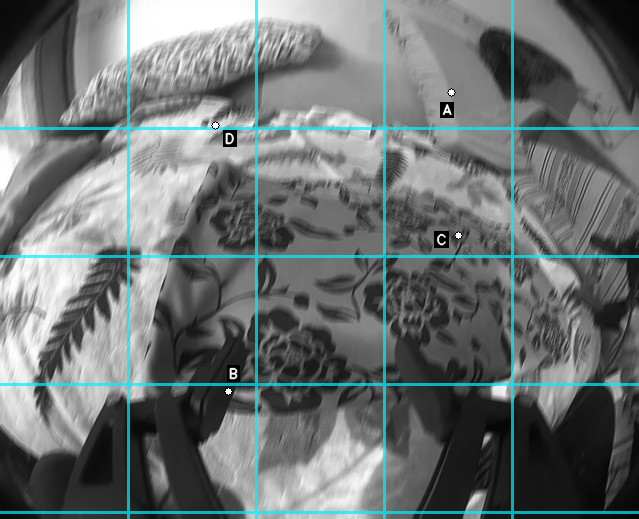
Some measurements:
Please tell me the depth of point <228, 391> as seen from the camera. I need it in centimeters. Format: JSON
{"estimate_cm": 8.4}
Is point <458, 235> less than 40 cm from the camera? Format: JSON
{"estimate": true}
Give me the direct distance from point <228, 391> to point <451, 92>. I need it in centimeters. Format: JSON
{"estimate_cm": 69.0}
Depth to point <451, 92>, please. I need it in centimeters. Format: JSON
{"estimate_cm": 40.8}
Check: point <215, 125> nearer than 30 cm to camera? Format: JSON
{"estimate": false}
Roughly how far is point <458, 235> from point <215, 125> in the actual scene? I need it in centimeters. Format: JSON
{"estimate_cm": 48.0}
